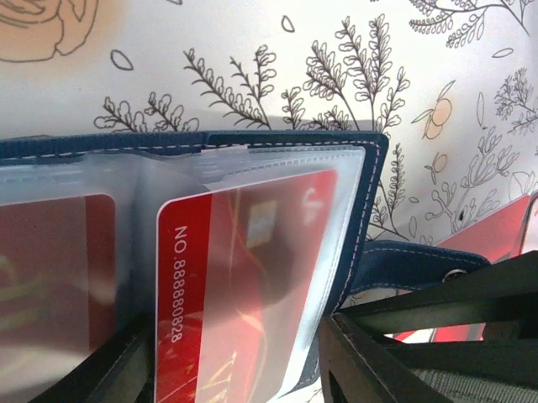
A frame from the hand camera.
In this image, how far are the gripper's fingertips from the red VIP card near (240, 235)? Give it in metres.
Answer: 0.030
